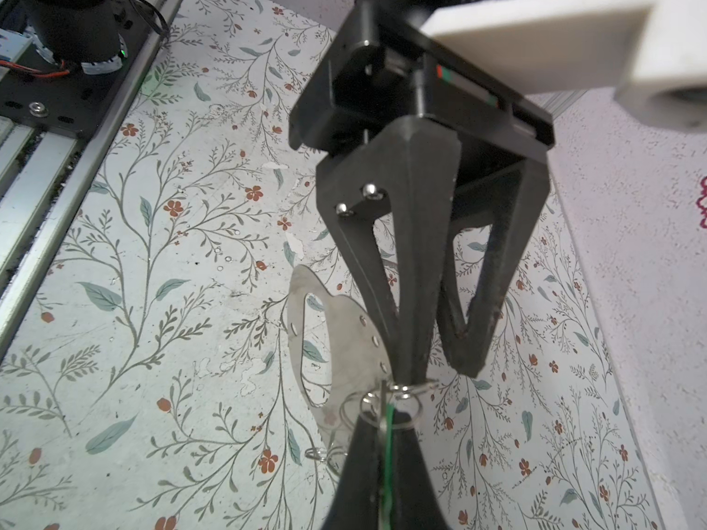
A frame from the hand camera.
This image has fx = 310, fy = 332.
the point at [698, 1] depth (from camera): 1.8in.
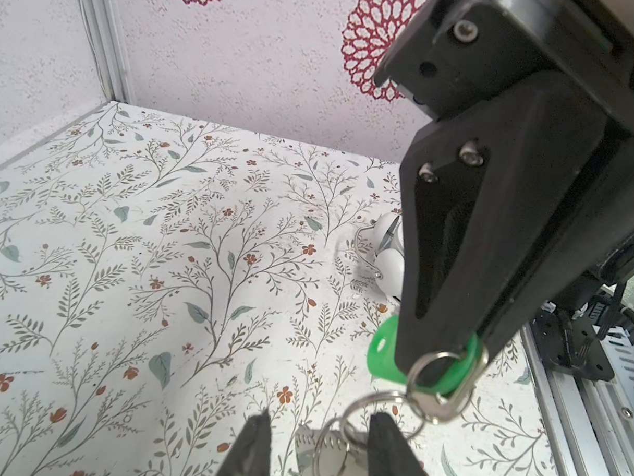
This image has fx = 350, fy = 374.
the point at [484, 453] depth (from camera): 11.9in.
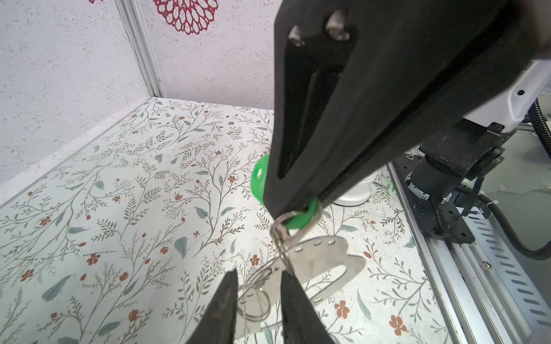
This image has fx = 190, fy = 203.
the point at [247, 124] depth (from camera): 21.4in.
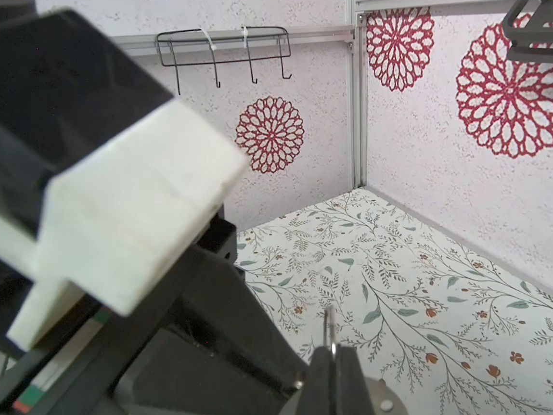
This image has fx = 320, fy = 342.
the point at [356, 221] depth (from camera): 27.8in.
